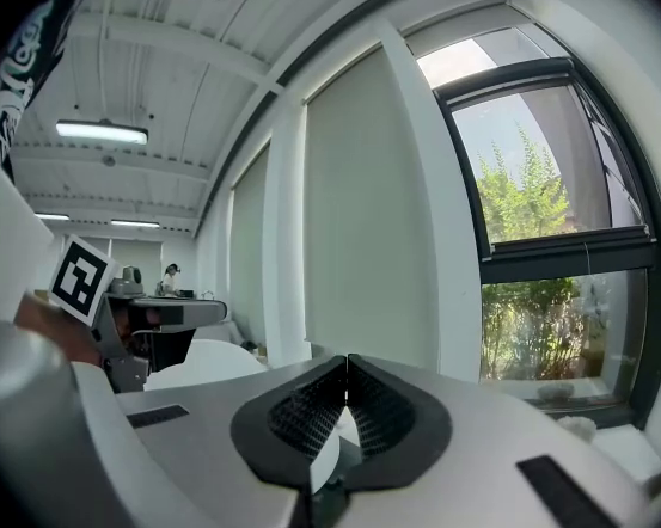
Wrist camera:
Question: depth of point x=391, y=214
Options: 161 mm | 729 mm | 342 mm
Answer: 729 mm

Question: Checking: how far is point x=287, y=143 from my camera right now?
Options: 2261 mm | 1179 mm | 615 mm
Answer: 1179 mm

Question: For this image, determine the depth of point x=380, y=255.
Options: 1096 mm | 765 mm
Answer: 765 mm

